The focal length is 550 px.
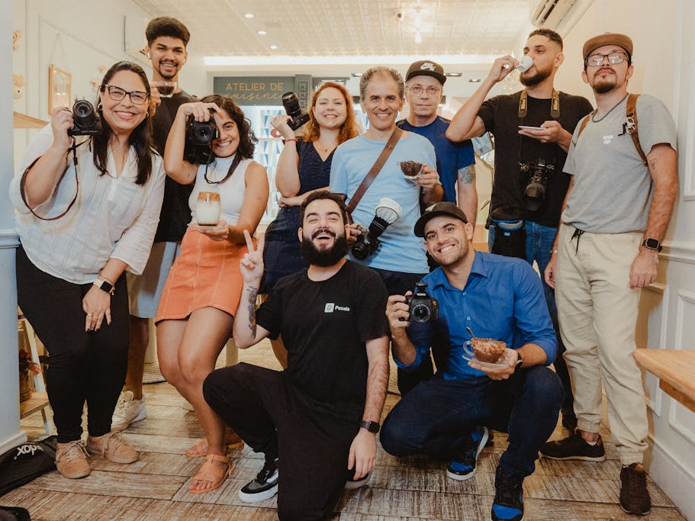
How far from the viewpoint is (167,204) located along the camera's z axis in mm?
2488

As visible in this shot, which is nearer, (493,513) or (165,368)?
(493,513)

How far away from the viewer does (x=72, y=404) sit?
2.11 metres

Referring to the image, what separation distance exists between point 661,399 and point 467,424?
79 cm

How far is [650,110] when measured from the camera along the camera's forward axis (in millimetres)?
2003

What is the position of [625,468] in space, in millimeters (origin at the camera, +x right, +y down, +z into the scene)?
(995, 744, 1949)

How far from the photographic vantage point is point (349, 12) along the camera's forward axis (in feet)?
20.1

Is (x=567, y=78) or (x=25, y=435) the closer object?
(x=25, y=435)

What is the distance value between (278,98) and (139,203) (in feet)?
21.8

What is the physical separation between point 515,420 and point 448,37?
626 centimetres

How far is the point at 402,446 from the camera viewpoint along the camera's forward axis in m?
2.00

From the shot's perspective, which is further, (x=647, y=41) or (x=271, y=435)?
(x=647, y=41)

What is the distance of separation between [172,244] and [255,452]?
1008 mm

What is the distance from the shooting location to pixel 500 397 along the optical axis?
6.47ft

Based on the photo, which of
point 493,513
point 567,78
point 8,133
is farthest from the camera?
point 567,78

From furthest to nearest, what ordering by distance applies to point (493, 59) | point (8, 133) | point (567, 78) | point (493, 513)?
point (493, 59) > point (567, 78) > point (8, 133) > point (493, 513)

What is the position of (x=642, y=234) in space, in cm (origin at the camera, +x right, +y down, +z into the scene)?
(114, -10, 210)

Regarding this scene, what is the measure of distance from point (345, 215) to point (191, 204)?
0.70 meters

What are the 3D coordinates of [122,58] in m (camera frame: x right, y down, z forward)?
(-2.53, -2.28, 6.14)

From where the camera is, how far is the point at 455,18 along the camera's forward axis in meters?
6.30

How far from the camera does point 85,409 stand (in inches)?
111

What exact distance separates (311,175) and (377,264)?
1.84ft

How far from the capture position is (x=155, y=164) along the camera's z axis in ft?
7.41
